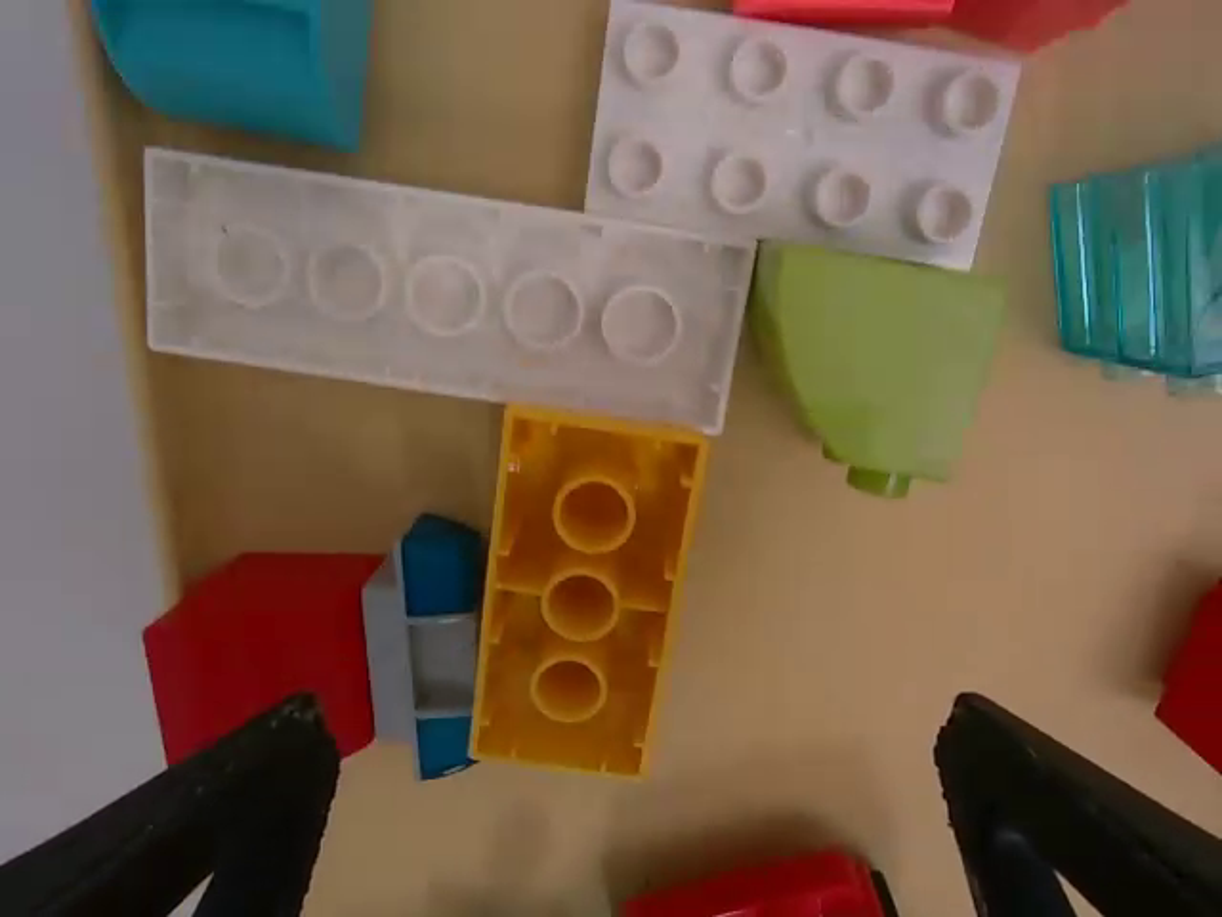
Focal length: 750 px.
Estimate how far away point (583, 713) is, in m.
0.131
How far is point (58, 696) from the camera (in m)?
0.160
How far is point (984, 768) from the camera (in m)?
0.082
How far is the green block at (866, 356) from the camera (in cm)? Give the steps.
Real span ≈ 2.9 cm
Edge pixels: (847, 463), (885, 260)
Span in pixels = √((885 - 847)² + (463 - 260)²) = 207 px
Distance = focal length · real span / span in pixels = 750 · 2.9 / 207 = 10.5 cm
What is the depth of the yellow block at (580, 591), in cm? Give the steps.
Real span ≈ 3.2 cm
Edge pixels: (488, 580), (677, 604)
Span in pixels = √((677 - 488)² + (604 - 580)²) = 191 px
Distance = focal length · real span / span in pixels = 750 · 3.2 / 191 = 12.6 cm
